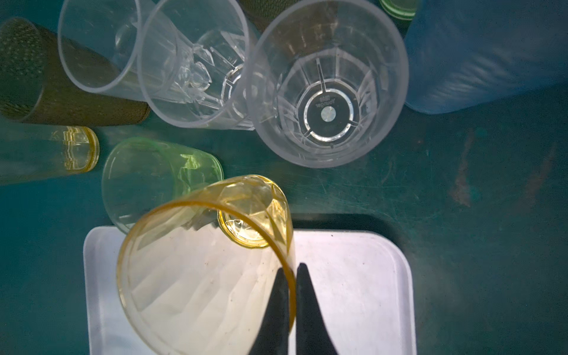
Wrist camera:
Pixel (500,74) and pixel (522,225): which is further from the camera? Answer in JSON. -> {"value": "pixel (522,225)"}
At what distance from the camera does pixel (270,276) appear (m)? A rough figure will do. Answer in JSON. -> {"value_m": 0.12}
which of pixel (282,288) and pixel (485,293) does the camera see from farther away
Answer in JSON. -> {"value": "pixel (485,293)"}
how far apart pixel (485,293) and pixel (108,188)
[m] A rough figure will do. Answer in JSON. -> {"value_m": 0.32}
